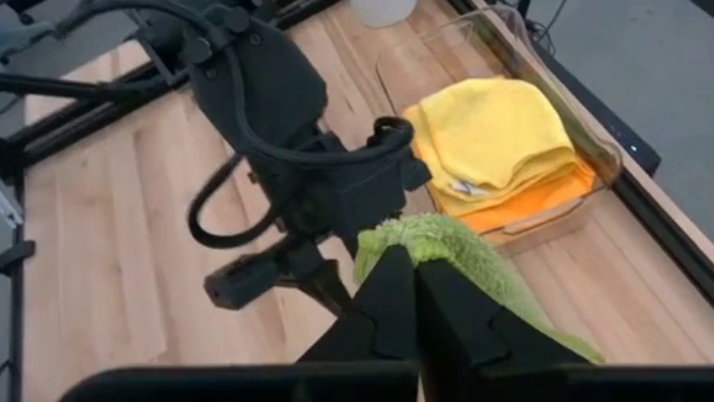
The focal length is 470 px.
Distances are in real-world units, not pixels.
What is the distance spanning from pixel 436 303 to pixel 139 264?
0.64m

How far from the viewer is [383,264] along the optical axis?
0.310ft

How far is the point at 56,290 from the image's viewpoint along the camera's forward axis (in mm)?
658

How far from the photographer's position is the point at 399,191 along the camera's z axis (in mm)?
293

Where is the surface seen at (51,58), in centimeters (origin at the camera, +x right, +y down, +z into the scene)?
(-161.1, -75.3, 250.0)

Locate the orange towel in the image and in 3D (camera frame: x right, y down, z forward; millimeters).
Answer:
[551,200], at (204, -1, 485)

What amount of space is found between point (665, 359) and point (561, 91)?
31.3cm

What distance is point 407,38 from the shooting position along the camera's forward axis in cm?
69.6

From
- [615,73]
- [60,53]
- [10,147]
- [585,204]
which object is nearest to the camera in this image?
[585,204]

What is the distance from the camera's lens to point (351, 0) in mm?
713

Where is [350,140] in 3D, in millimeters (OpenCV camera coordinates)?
(-8, -82, 635)

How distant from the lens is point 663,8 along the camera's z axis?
1681mm

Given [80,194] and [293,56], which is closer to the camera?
[293,56]

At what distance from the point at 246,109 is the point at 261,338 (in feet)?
1.17

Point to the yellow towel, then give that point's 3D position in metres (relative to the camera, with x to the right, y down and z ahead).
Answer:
(490, 134), at (0.150, -0.075, 0.520)

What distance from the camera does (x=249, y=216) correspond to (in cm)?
62.2

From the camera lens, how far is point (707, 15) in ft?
5.30

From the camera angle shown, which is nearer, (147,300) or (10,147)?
(147,300)
